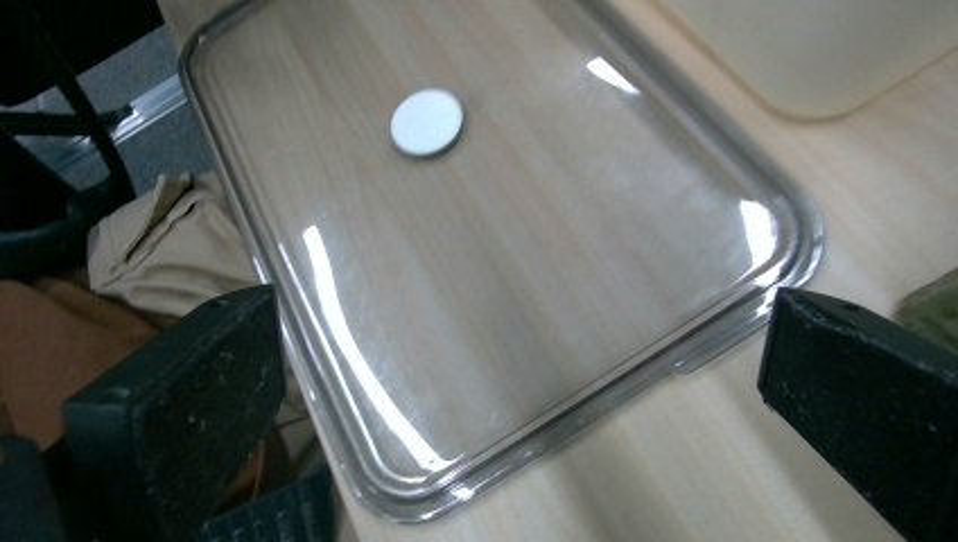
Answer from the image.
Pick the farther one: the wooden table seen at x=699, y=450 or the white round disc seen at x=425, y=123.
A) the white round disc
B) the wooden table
A
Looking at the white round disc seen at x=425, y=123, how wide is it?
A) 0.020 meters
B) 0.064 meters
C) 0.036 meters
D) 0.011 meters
C
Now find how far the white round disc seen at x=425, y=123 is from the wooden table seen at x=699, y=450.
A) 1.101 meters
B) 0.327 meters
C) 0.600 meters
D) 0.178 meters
D
